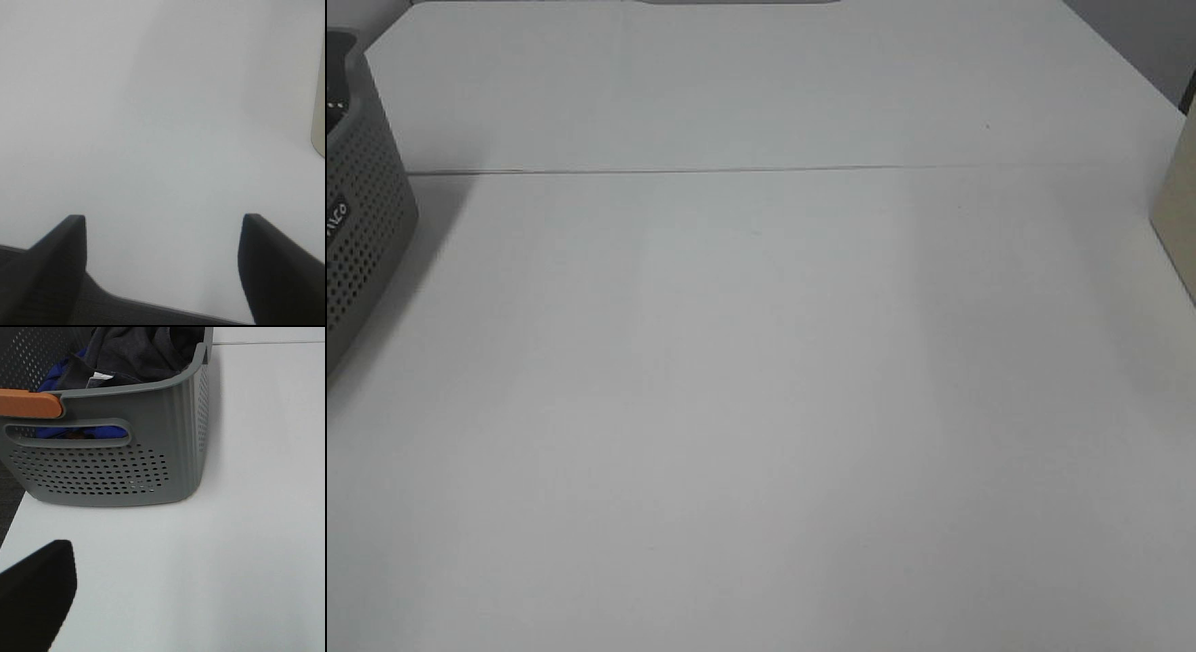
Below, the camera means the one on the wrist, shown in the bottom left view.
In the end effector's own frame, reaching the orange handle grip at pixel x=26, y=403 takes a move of 15.1 cm to the left, 2.8 cm up and 18.9 cm forward.
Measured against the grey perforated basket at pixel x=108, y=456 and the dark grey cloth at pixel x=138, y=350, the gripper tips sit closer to the grey perforated basket.
